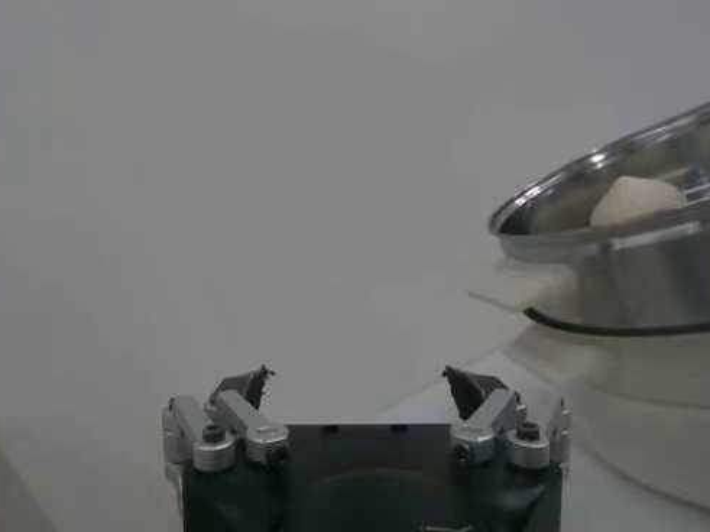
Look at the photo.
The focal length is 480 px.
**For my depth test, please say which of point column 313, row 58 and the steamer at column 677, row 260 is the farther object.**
point column 313, row 58

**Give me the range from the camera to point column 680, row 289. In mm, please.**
264 mm

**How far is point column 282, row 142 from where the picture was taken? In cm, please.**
60.7 cm

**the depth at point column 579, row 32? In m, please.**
0.644 m

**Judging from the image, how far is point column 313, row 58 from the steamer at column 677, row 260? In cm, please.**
47.9 cm

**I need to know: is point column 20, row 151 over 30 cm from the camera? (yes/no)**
yes

